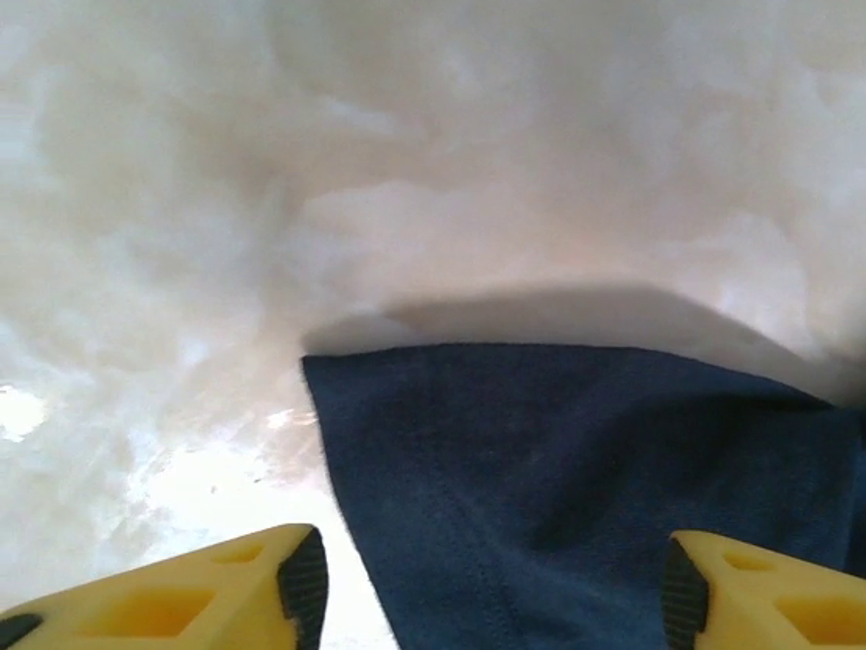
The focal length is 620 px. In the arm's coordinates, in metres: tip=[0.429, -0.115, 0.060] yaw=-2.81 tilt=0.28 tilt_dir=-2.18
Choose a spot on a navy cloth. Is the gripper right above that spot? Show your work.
Navy cloth: pixel (516, 483)
Going straight down, the gripper lands at: (451, 441)
Error right in the picture: about 0.014 m
Error up in the picture: about -0.010 m
Picture right, in the arm's axes = (cos(yaw), sin(yaw)) = (cos(-2.81), sin(-2.81)) = (-0.946, -0.326)
Picture up, in the arm's axes = (-sin(yaw), cos(yaw)) = (0.326, -0.946)
Move = error right * picture right + error up * picture up = 0.014 * (-0.946, -0.326) + (-0.010) * (0.326, -0.946) = (-0.017, 0.005) m
Goal = tip + move = (0.429, -0.115) + (-0.017, 0.005) = (0.412, -0.110) m
Distance to move = sqrt((-0.017)^2 + 0.005^2) = 0.018 m
Lined up (within 0.02 m)? 0.018 < 0.02, so yes
